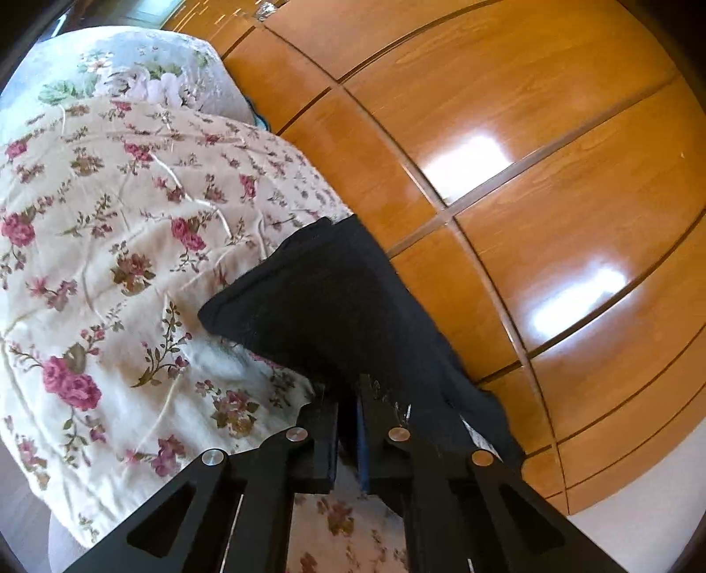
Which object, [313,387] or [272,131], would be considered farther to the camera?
[272,131]

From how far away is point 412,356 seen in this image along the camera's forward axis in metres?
0.295

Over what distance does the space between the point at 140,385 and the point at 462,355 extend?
0.624 meters

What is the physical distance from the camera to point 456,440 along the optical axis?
0.303 meters

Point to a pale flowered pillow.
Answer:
(133,75)

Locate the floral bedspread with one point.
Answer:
(110,247)

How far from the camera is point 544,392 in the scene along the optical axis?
1.831ft

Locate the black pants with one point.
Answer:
(336, 304)

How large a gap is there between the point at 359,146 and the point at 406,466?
56.7 centimetres

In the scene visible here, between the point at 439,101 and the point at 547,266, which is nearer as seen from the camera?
the point at 439,101

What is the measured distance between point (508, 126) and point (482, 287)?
1.154 ft

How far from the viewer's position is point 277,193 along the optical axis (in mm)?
295

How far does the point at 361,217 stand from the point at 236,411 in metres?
0.493

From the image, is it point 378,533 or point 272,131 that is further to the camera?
point 272,131

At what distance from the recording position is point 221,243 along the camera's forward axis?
0.588 feet

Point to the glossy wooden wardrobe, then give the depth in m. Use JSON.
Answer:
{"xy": [530, 185], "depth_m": 0.414}

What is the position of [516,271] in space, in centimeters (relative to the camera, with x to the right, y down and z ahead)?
(35.6, -7.8, 49.0)

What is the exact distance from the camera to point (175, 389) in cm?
10.3

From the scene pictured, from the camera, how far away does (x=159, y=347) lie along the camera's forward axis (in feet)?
0.342

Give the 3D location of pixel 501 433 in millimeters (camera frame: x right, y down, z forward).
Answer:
(321, 262, 458)

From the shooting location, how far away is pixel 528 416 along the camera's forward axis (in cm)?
59.4
